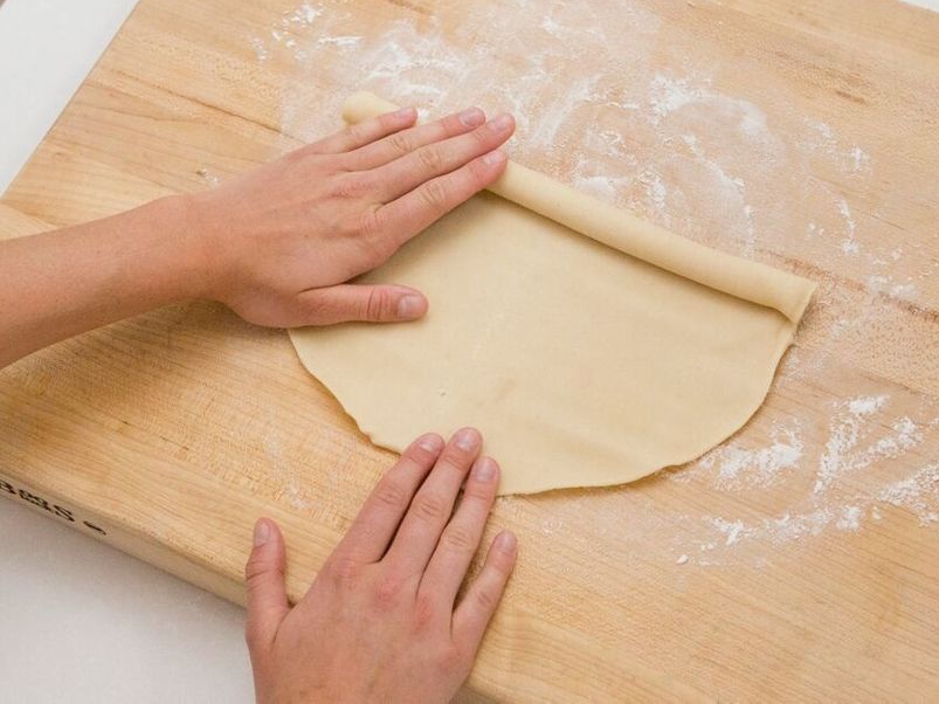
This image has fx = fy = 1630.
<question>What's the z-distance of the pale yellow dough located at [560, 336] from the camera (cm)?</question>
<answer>About 87.1 centimetres.</answer>
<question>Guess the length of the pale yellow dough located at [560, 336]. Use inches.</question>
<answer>About 10.4 inches.</answer>
